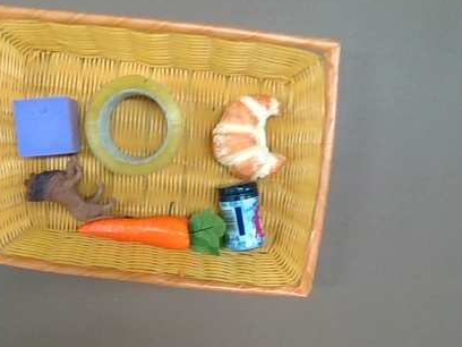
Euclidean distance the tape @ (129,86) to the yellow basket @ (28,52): 13.4 centimeters
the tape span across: 11.1 centimeters
